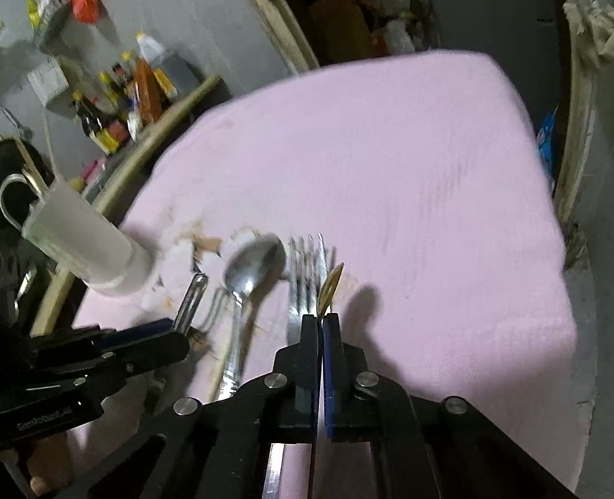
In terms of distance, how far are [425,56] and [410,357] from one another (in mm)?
319

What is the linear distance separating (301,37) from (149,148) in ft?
1.476

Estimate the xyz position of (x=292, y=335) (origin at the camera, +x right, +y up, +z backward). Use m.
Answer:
(-0.008, -0.045, -0.146)

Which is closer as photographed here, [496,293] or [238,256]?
[496,293]

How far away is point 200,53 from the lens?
62.0 cm

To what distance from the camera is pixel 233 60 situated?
63.0cm

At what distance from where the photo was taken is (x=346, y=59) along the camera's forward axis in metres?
1.236

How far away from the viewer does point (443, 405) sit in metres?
0.063

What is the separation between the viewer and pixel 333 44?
117.7cm

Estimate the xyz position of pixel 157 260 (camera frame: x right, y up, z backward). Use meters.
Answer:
(-0.146, -0.010, -0.255)

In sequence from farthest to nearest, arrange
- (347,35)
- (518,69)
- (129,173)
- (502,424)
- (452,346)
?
(347,35)
(518,69)
(129,173)
(452,346)
(502,424)

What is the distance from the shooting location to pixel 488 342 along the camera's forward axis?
102mm

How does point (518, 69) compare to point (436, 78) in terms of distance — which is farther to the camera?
point (518, 69)

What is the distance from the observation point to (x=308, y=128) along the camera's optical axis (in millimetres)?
253

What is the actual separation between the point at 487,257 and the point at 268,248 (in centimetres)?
12.7

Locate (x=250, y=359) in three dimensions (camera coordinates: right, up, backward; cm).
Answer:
(-3.1, -5.9, -14.6)

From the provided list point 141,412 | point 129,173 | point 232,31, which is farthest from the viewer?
point 232,31

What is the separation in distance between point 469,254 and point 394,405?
0.094 metres

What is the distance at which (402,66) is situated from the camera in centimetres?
26.1

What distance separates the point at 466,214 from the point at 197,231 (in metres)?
0.208

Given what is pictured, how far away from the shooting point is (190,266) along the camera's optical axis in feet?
0.703

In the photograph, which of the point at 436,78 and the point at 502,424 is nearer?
the point at 502,424

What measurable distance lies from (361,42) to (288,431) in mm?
1580
